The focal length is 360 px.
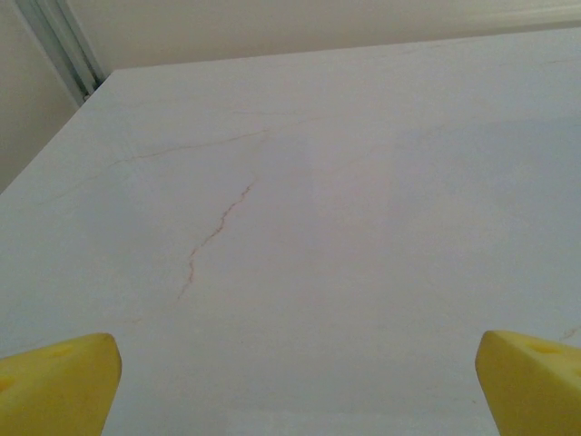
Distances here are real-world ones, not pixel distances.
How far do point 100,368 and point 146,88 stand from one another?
1.192 feet

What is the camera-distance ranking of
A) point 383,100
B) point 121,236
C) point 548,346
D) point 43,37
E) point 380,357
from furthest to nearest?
point 43,37 > point 383,100 > point 121,236 > point 380,357 > point 548,346

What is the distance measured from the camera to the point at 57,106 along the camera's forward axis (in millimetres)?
406

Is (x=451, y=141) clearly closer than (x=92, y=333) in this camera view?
No

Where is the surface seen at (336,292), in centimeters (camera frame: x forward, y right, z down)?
(18.8, 2.4, 3.9)

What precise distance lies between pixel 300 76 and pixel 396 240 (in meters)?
0.222

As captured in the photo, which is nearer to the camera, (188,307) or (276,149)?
(188,307)

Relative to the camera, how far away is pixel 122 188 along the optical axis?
0.270 meters

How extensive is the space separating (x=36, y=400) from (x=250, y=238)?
157 millimetres

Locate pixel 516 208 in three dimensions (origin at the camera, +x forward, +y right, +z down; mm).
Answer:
(209, 134, -5)

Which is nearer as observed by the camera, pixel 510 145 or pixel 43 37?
pixel 510 145

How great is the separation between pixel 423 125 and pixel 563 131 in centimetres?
9.5

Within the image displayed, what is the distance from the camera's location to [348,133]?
0.924ft

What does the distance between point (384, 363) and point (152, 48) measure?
42.5 cm

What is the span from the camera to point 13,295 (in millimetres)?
212

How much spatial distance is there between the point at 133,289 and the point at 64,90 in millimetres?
334

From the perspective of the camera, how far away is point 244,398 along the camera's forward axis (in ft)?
0.515

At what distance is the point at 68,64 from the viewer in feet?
1.356

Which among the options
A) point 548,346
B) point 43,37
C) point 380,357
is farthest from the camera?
point 43,37

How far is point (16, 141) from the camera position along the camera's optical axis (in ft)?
1.163

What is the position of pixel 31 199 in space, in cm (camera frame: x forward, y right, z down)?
(27.5, -20.2, -1.4)

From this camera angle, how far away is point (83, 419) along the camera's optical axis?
0.262ft

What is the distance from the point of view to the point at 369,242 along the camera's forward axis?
206 millimetres
